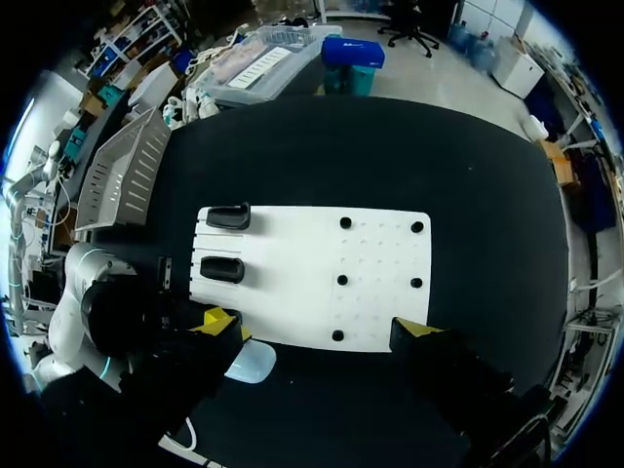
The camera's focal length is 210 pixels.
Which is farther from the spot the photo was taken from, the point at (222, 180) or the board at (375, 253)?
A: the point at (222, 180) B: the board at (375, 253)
A: the point at (222, 180)
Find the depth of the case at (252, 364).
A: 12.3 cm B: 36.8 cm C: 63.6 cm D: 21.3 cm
A: 12.3 cm
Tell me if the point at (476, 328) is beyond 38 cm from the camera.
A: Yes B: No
B: No
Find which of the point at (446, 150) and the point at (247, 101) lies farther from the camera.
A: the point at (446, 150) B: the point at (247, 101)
B: the point at (247, 101)
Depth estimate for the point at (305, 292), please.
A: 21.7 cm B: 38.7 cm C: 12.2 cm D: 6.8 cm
A: 21.7 cm
